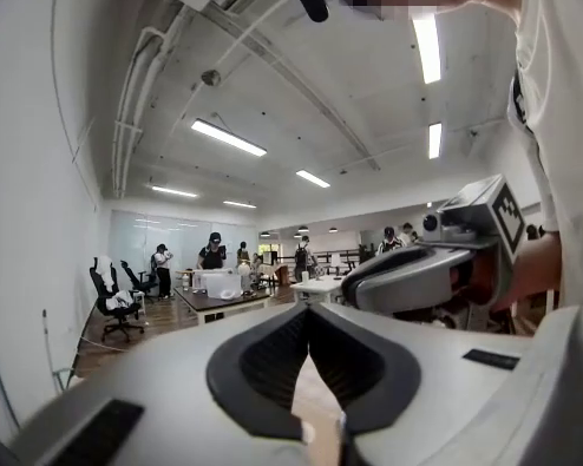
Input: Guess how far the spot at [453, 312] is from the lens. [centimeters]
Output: 10.0 cm
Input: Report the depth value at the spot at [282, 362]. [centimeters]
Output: 8.4 cm
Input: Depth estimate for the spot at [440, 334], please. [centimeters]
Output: 5.5 cm
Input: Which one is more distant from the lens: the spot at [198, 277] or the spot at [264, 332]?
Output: the spot at [198, 277]
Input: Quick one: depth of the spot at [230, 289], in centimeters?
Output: 177.3 cm
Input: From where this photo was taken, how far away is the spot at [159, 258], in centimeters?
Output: 346.6 cm
